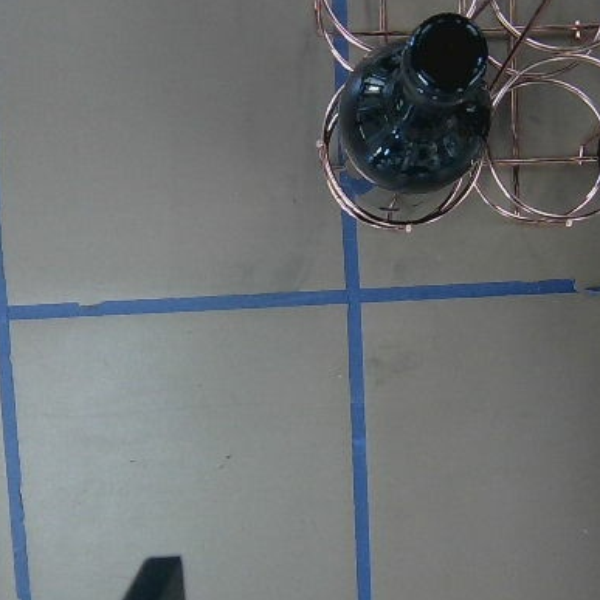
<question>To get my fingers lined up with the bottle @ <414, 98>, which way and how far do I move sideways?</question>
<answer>right: 1.2 centimetres</answer>
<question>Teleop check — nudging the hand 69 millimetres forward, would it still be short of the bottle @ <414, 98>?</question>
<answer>yes</answer>
